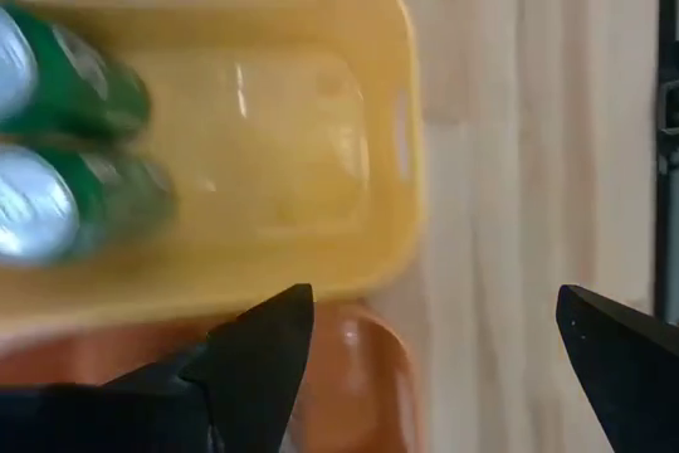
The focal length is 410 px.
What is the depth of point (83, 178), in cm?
21.0
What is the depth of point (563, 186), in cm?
37.6
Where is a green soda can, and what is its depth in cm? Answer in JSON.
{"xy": [79, 200], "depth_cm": 20.6}
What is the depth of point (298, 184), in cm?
33.1
